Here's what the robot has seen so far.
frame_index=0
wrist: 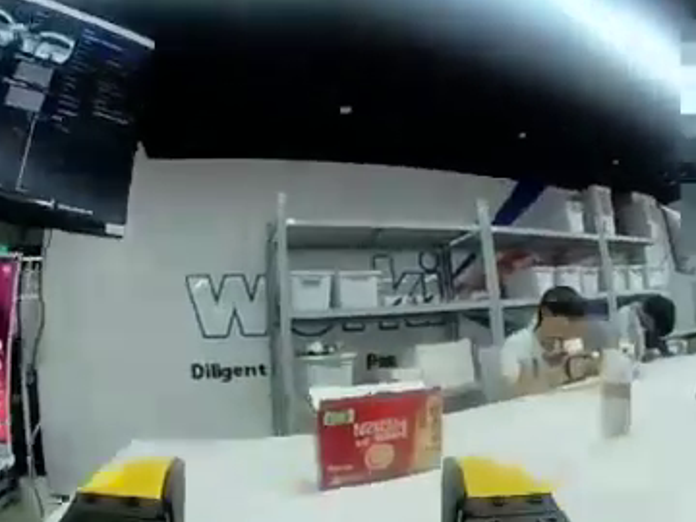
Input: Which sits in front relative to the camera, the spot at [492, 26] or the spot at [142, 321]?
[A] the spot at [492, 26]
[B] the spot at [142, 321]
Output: A
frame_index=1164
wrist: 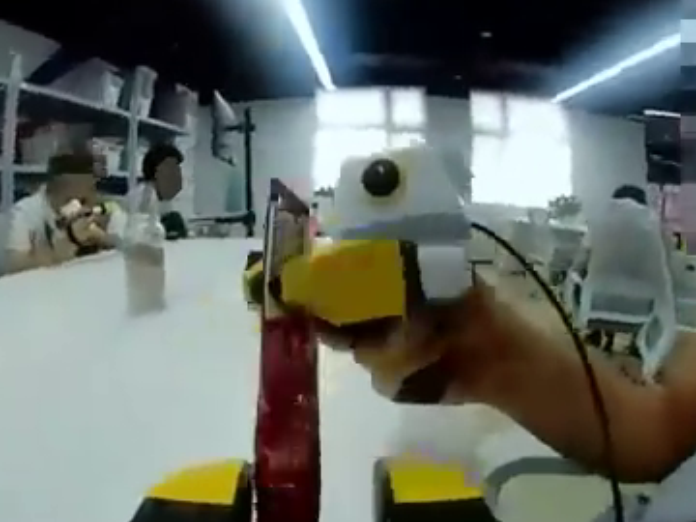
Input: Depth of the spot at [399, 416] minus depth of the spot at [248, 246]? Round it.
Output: -4 feet
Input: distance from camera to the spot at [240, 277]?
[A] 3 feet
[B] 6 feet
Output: A
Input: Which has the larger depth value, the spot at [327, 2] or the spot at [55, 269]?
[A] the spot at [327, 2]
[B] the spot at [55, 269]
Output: A
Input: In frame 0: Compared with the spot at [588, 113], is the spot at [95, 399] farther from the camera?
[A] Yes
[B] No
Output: B
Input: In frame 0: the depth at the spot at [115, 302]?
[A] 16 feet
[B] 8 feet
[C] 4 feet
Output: B
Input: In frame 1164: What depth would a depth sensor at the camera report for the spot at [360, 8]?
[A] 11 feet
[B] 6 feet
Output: A
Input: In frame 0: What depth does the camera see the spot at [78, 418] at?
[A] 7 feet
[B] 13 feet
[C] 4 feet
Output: A
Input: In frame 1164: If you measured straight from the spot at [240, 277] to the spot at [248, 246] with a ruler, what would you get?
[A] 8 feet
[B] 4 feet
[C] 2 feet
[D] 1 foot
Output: C
